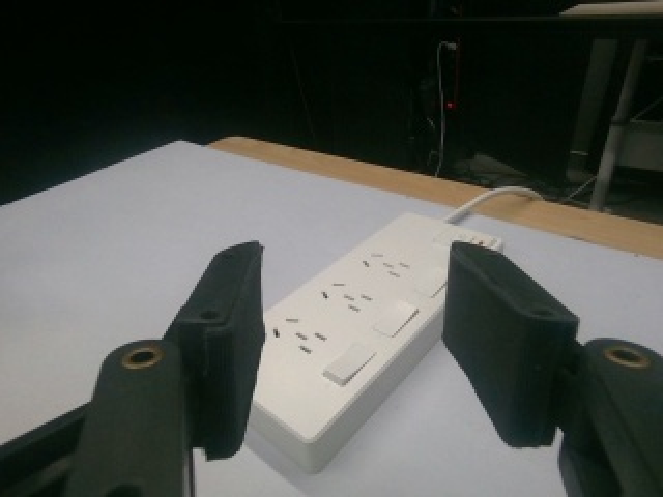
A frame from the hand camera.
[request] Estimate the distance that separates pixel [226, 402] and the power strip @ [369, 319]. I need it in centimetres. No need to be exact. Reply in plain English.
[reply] The distance is about 20cm.
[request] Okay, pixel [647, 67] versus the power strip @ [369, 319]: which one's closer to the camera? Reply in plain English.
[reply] The power strip @ [369, 319] is nearer the lens.
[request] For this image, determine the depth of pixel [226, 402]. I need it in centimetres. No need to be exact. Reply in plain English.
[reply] It's about 7cm away.
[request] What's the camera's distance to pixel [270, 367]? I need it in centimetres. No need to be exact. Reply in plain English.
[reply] Depth: 24cm.
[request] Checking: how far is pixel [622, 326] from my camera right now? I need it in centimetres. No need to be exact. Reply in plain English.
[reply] The depth is 29cm.
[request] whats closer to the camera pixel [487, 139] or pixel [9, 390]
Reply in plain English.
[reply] Closer: pixel [9, 390]
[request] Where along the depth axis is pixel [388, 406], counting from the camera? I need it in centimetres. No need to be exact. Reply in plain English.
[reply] It's 25cm away.
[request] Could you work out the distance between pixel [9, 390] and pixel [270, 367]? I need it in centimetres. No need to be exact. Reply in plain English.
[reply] Estimated: 17cm.
